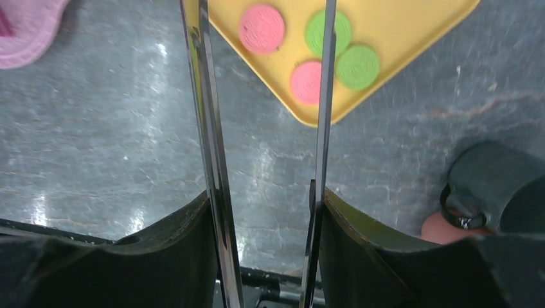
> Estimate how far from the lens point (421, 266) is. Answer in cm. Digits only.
4.6
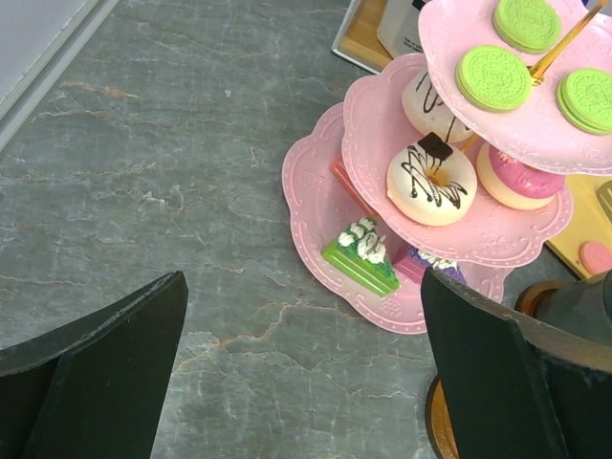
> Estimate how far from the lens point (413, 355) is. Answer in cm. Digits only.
37.9
